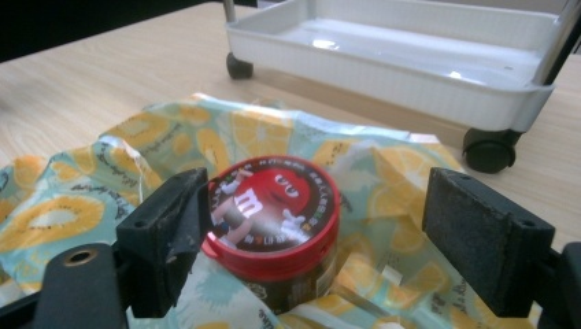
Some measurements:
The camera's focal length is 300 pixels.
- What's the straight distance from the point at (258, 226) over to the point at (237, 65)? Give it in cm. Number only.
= 30.8
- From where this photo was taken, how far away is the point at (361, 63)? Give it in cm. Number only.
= 25.9
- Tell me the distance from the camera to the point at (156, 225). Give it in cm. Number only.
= 6.5
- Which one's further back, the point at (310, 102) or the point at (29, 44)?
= point at (29, 44)
